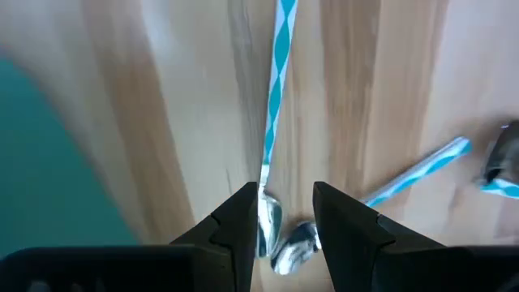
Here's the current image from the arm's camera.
The gripper should point straight at the teal spoon @ (274, 129). How far must it move in each in-plane direction in cm? Answer in a sentence.
=> Adjust 0.2 cm left and 1.0 cm up.
